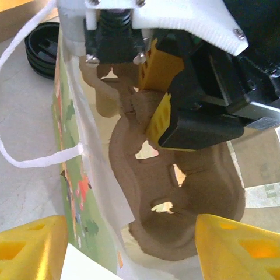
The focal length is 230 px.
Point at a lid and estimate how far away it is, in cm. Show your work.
Location: (42, 49)
Edge pixels: (38, 73), (43, 22)
Span in the image = √((43 − 38)² + (73 − 22)²) = 51 px
Physical span ≈ 8.1 cm
Depth = focal length × physical span ÷ span in the image = 230 × 8.1 ÷ 51 = 36.5 cm
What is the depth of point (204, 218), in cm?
8.4
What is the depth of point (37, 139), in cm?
34.3
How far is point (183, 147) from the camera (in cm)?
15.5
